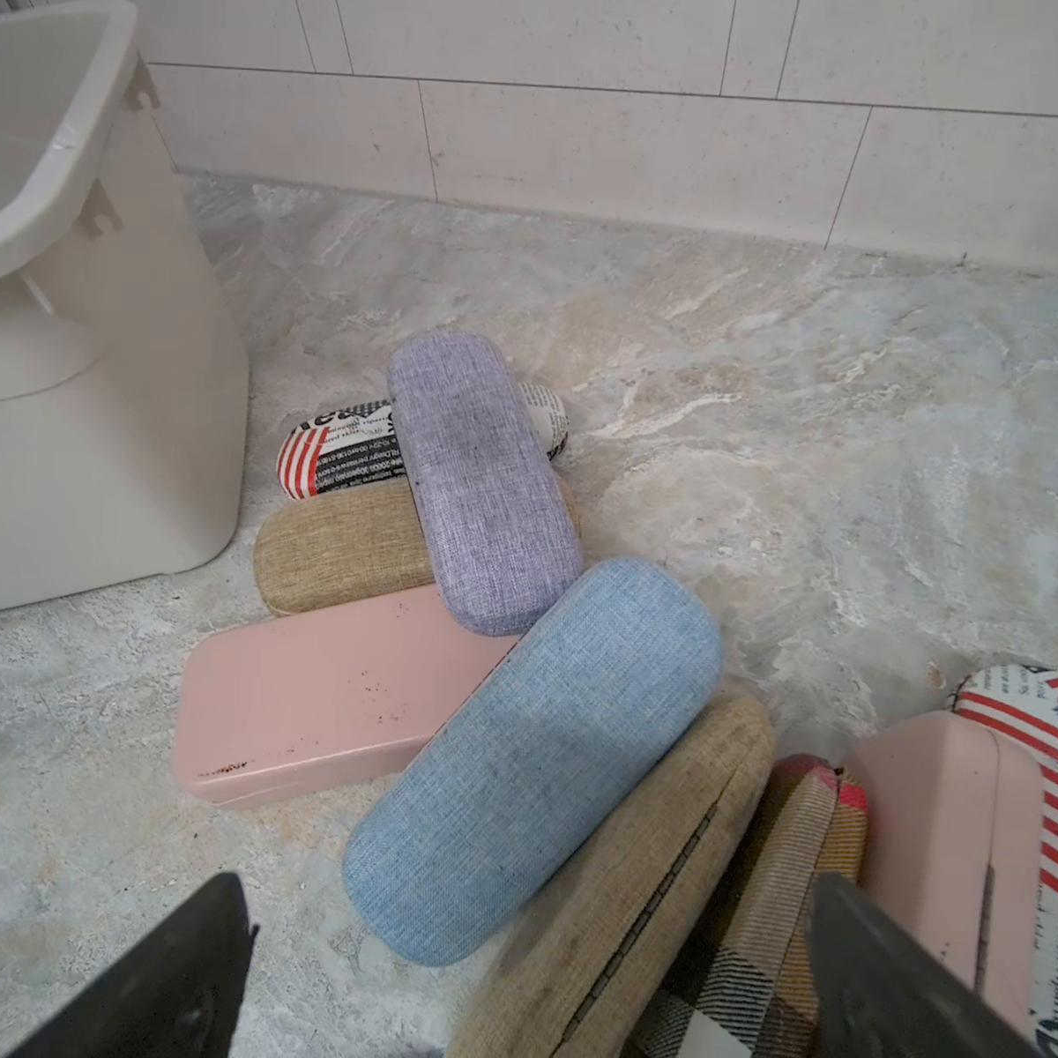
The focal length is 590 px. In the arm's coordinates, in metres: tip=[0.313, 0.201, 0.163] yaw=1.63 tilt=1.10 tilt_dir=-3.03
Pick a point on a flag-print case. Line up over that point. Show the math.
Flag-print case: at (339, 448)
Going straight down, the gripper lands at: (554, 959)
Offset right in the picture ≈ -0.108 m
Offset up in the picture ≈ 0.216 m
Picture right, in the arm's axes = (cos(yaw), sin(yaw)) = (cos(1.63), sin(1.63)) = (-0.059, 0.998)
Picture up, in the arm's axes = (-sin(yaw), cos(yaw)) = (-0.998, -0.059)
Move = offset right × picture right + offset up × picture up = -0.108 × (-0.059, 0.998) + 0.216 × (-0.998, -0.059) = (-0.209, -0.121) m
Target = tip + move = (0.313, 0.201) + (-0.209, -0.121) = (0.104, 0.080) m
Distance to move = √((-0.209)² + (-0.121)²) = 0.241 m
Already lined up (within 0.02 m)? 0.241 ≥ 0.02, so no
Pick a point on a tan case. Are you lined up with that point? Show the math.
Tan case: at (339, 544)
Going straight down, the gripper lands at: (554, 959)
Offset right in the picture ≈ -0.099 m
Offset up in the picture ≈ 0.158 m
Picture right, in the arm's axes = (cos(yaw), sin(yaw)) = (cos(1.63), sin(1.63)) = (-0.059, 0.998)
Picture up, in the arm's axes = (-sin(yaw), cos(yaw)) = (-0.998, -0.059)
Move = offset right × picture right + offset up × picture up = -0.099 × (-0.059, 0.998) + 0.158 × (-0.998, -0.059) = (-0.152, -0.108) m
Target = tip + move = (0.313, 0.201) + (-0.152, -0.108) = (0.161, 0.093) m
Distance to move = √((-0.152)² + (-0.108)²) = 0.186 m
Lined up (within 0.02 m)? 0.186 ≥ 0.02, so no
